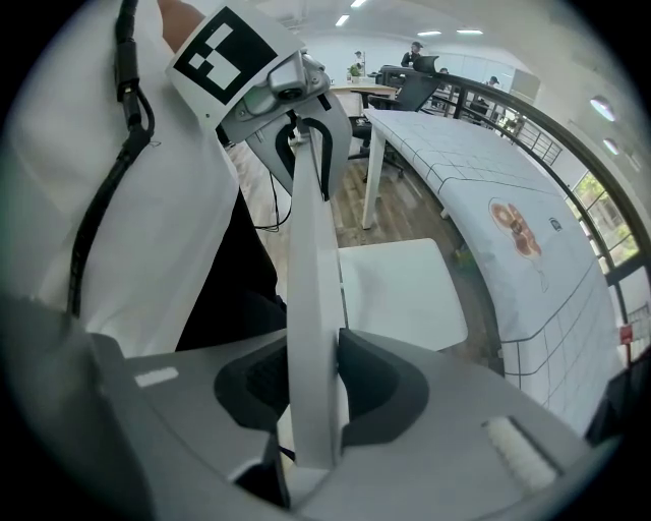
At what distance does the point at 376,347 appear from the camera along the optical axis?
2.84 inches

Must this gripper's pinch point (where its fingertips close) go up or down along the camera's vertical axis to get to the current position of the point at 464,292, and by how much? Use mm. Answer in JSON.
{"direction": "down", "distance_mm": 197}

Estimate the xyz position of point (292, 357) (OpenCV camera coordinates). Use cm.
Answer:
(-1.6, 5.0, 6.6)

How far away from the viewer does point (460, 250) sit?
33.71 inches

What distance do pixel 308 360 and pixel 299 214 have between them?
0.303ft

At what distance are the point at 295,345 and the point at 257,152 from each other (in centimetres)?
17.3

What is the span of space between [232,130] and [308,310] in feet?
0.569

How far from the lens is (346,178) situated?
1.448m

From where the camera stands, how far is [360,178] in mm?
1424

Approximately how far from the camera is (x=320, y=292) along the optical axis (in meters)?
0.087

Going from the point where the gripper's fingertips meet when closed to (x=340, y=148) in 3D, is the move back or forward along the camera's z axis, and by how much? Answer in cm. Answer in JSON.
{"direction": "forward", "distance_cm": 3.1}

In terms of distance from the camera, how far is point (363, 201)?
4.127 ft

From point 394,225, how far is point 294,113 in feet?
3.726

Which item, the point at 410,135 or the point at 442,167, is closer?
the point at 442,167

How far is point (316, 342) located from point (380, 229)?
3.729 ft

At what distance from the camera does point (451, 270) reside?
34.98 inches

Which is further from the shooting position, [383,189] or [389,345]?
[383,189]

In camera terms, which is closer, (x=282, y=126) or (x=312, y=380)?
(x=312, y=380)

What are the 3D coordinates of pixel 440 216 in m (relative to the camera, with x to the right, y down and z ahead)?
(0.972, -0.326, 1.091)

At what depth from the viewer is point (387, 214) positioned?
116.3 centimetres

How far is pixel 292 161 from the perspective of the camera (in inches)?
6.10

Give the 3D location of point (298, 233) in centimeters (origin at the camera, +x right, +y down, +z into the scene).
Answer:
(-1.8, -1.5, 10.3)

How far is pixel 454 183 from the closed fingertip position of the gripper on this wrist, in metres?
0.345

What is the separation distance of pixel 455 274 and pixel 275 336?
4.005ft

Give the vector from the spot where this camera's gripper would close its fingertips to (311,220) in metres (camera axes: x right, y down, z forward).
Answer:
(-0.003, -0.078, 0.002)

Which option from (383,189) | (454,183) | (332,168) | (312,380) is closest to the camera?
(312,380)

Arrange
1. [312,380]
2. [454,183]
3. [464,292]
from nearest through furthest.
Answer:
[312,380], [454,183], [464,292]
